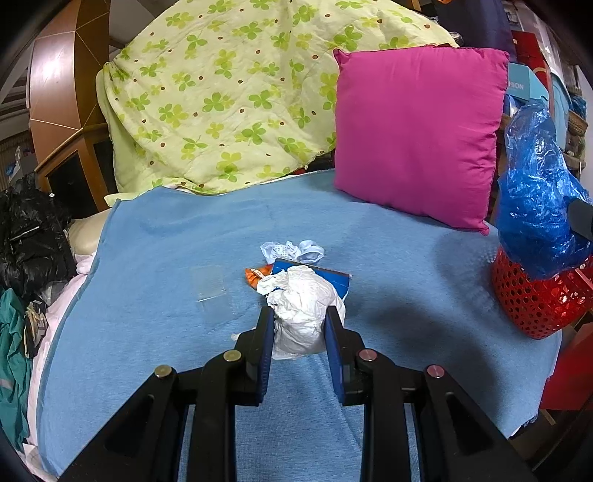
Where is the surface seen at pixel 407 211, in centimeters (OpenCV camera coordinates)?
(22.4, -8.5, 41.0)

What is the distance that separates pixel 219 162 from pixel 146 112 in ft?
1.471

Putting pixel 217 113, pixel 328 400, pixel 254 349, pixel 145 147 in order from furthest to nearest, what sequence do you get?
pixel 217 113
pixel 145 147
pixel 328 400
pixel 254 349

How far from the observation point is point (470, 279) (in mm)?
257

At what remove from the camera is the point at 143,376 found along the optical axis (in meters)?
0.205

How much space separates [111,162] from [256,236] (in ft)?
3.109

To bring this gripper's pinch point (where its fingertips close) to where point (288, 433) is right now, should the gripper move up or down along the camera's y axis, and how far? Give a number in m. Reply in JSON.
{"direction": "down", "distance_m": 0.121}

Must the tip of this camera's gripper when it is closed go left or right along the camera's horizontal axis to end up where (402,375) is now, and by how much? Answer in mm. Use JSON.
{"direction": "right", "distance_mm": 41}

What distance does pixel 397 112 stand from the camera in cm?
31.2

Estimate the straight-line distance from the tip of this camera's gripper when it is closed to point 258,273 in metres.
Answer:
0.174

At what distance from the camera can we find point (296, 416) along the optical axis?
16.4cm

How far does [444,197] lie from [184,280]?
467 millimetres

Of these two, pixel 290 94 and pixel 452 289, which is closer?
pixel 452 289

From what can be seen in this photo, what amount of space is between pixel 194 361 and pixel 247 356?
194mm

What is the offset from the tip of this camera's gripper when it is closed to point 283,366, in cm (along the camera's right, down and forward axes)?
(-1.2, 7.8, 7.8)

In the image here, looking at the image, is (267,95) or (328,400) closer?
(328,400)

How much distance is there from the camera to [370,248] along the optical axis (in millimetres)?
342

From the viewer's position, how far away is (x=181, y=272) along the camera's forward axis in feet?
1.195

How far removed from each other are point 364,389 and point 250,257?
0.317 metres

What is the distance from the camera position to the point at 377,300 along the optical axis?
0.857 ft

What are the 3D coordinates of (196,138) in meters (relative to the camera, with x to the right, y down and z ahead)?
(-0.393, -0.460, 0.757)

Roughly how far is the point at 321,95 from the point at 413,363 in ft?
2.602

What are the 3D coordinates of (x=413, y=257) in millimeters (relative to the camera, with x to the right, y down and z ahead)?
(180, 6, 314)

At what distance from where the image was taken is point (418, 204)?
0.373m

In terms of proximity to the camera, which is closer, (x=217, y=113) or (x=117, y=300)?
(x=117, y=300)

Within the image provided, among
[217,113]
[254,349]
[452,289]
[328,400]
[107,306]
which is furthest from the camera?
[217,113]

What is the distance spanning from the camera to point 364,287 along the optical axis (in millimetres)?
281
